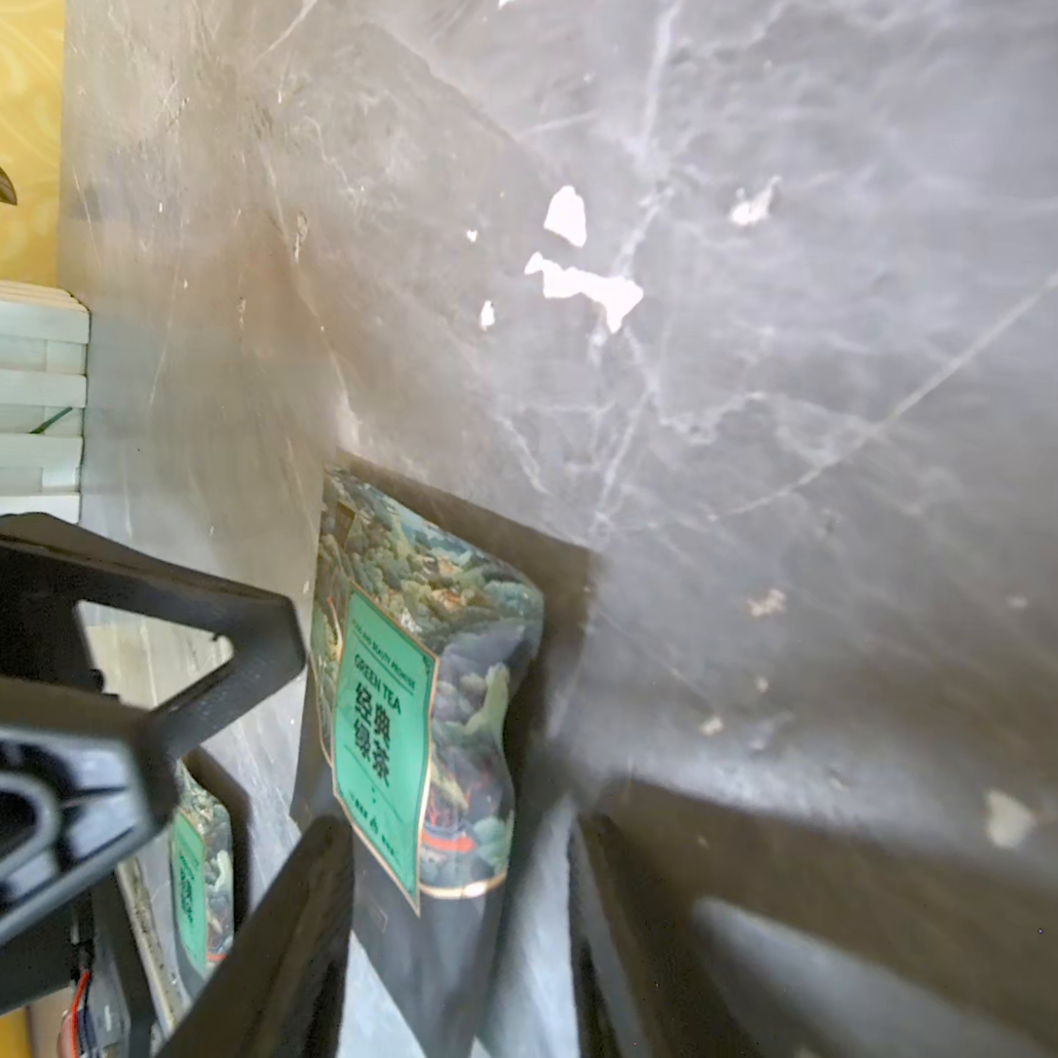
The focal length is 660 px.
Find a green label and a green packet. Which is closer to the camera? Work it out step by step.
Green label: at (186, 846), depth ≈ 23.4 cm
Green packet: at (426, 614), depth ≈ 12.0 cm
Comparison: 12.0 < 23.4
Answer: green packet
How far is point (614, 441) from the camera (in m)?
0.098
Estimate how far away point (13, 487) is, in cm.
39.9
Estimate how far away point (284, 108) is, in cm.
18.4
